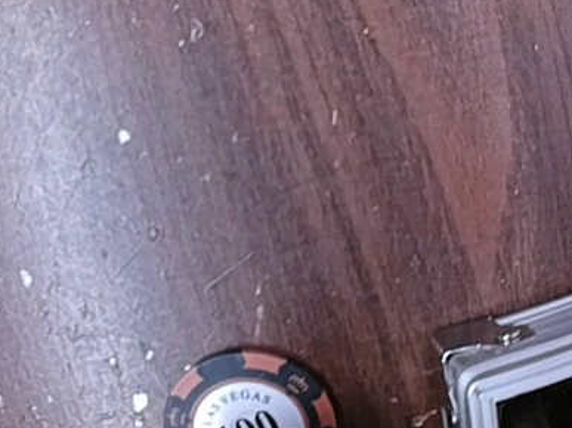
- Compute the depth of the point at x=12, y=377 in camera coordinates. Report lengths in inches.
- Approx. 4.3 inches
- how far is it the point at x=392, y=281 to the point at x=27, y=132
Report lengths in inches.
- Approx. 3.6 inches
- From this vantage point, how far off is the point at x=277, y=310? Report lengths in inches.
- Approx. 4.2 inches
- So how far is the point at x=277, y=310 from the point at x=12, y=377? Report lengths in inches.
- Approx. 2.8 inches
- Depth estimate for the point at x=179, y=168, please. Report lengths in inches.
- Approx. 4.2 inches
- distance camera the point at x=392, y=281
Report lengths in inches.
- Approx. 4.2 inches
